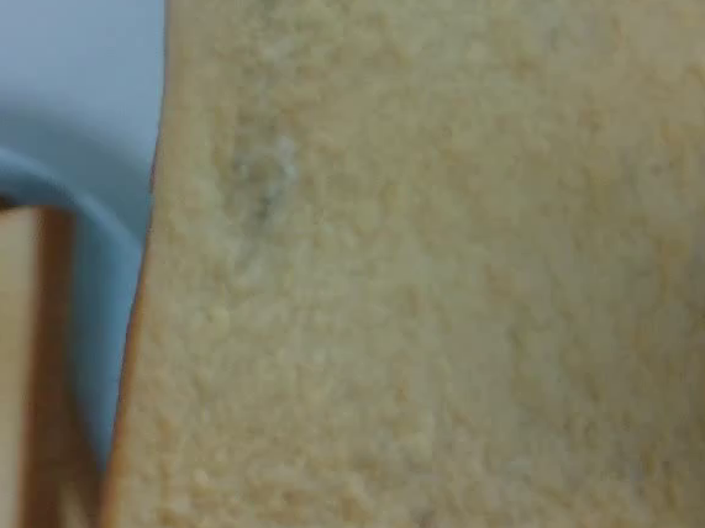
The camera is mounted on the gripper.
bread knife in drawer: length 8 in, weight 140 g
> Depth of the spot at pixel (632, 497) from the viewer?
Looks like 0.122 meters.
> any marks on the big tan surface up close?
Yes, there's a blurry grey and whitish patch toward its upper left.
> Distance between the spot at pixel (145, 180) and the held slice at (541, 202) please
Straight line: 0.174 meters.
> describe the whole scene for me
A tan, bread-like slice with a thin brown edge fills most of the view, very close to the camera. On the left there's a pale bluish-white surface with a curved rim, and another tan piece with a brown side sits at the lower left. The image is fairly soft and blurry.
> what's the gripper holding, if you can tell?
can't tell, no fingers in view
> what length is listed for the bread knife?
8 in
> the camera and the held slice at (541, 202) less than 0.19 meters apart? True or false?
True.
